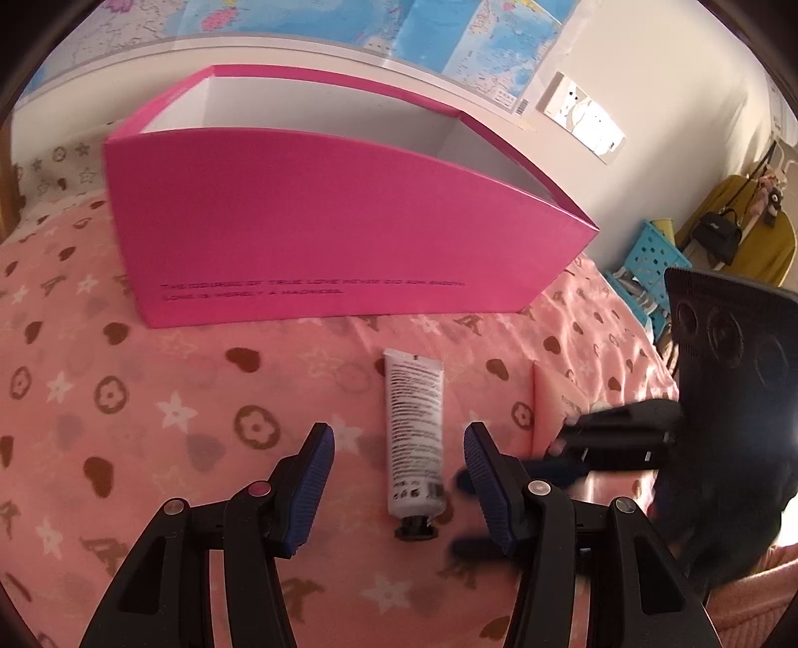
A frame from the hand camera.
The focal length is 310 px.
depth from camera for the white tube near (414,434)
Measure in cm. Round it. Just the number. 14
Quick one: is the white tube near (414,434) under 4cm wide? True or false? True.
